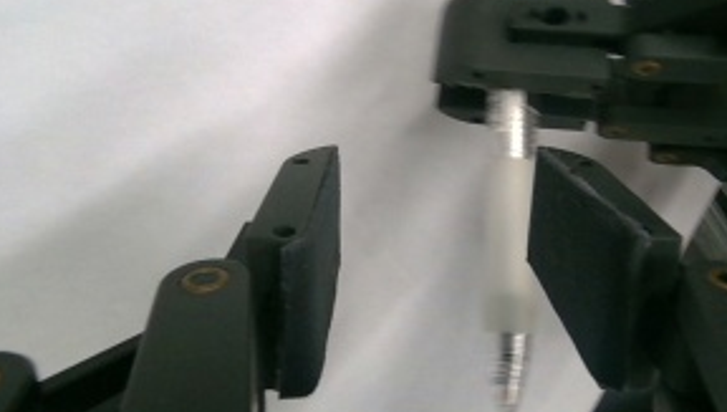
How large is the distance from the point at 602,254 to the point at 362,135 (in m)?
0.098

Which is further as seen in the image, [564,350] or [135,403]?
[564,350]

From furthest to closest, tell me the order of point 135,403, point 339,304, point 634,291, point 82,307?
point 339,304 > point 82,307 > point 634,291 > point 135,403

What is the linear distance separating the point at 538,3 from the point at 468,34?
0.017m

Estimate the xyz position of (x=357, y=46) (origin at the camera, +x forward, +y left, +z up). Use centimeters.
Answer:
(17.3, 0.2, 5.1)

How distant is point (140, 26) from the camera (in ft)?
0.484

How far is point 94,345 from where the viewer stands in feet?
0.433

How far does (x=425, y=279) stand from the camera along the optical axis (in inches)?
6.62

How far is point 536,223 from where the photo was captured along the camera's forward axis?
10.9 cm

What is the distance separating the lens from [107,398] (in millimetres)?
70

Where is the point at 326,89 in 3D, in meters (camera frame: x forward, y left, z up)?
(0.166, 0.011, 0.035)

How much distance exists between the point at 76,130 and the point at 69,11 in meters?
0.031

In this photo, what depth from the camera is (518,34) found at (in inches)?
4.30

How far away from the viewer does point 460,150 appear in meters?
0.182

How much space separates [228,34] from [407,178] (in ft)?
0.222

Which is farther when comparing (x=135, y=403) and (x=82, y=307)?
(x=82, y=307)

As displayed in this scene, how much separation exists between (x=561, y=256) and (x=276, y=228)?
0.167 feet

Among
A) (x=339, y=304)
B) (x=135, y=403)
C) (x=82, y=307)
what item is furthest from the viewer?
(x=339, y=304)

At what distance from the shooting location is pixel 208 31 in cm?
15.5

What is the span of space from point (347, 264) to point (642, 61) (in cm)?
9.2

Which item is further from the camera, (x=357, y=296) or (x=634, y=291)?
(x=357, y=296)

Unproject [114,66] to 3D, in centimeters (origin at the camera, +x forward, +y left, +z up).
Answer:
(14.4, 6.4, 3.6)

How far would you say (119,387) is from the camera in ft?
0.235
